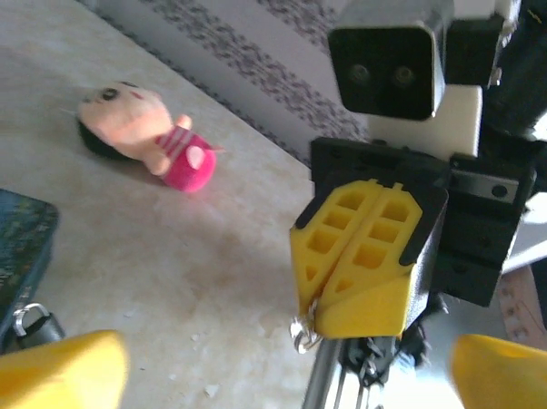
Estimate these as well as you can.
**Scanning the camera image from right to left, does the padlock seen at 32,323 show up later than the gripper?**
yes

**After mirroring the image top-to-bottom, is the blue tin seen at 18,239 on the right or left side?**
left

